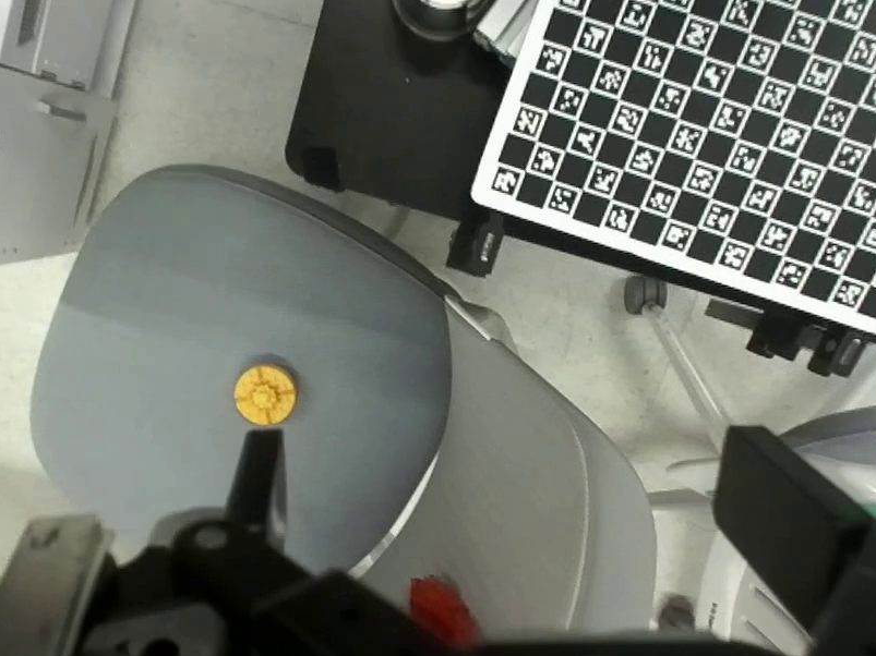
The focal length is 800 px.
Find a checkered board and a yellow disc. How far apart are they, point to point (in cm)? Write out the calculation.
Checkered board: at (750, 130), depth ≈ 55.2 cm
Yellow disc: at (264, 391), depth ≈ 95.3 cm
Gap across the image ≈ 42.8 cm
Depth gap = 95.3 - 55.2 = 40.1 cm
Total distance = √(gap across the image² + depth gap²) = √(42.8² + 40.1²) = 58.7 cm
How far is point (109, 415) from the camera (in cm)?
98.6
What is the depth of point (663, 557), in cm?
145.1
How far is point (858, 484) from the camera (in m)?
0.737
